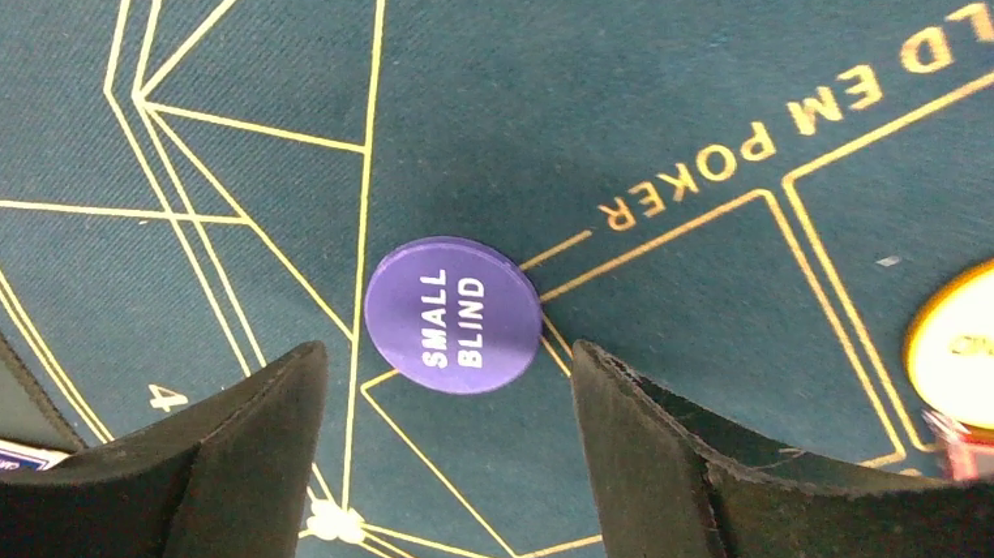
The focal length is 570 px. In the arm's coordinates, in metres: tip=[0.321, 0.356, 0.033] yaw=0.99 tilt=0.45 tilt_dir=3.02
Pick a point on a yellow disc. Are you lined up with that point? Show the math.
Yellow disc: pixel (950, 335)
Spot straight below the gripper: (451, 366)
Error right in the picture ≈ 0.115 m
Error up in the picture ≈ 0.023 m
Picture right, in the arm's axes = (cos(yaw), sin(yaw)) = (cos(0.99), sin(0.99)) = (0.549, 0.836)
Picture up, in the arm's axes = (-sin(yaw), cos(yaw)) = (-0.836, 0.549)
Move = error right × picture right + error up × picture up = 0.115 × (0.549, 0.836) + 0.023 × (-0.836, 0.549) = (0.044, 0.109) m
Goal = tip + move = (0.321, 0.356) + (0.044, 0.109) = (0.365, 0.465) m
Distance to move = √(0.044² + 0.109²) = 0.118 m
Lined up (within 0.02 m)? 0.118 ≥ 0.02, so no
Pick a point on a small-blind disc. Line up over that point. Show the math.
Small-blind disc: pixel (451, 314)
Spot straight below the gripper: (451, 366)
Error right in the picture ≈ 0.001 m
Error up in the picture ≈ 0.016 m
Picture right, in the arm's axes = (cos(yaw), sin(yaw)) = (cos(0.99), sin(0.99)) = (0.549, 0.836)
Picture up, in the arm's axes = (-sin(yaw), cos(yaw)) = (-0.836, 0.549)
Move = error right × picture right + error up × picture up = 0.001 × (0.549, 0.836) + 0.016 × (-0.836, 0.549) = (-0.013, 0.010) m
Goal = tip + move = (0.321, 0.356) + (-0.013, 0.010) = (0.308, 0.366) m
Distance to move = √((-0.013)² + 0.010²) = 0.016 m
Lined up before the move (within 0.02 m)? 0.016 < 0.02, so yes
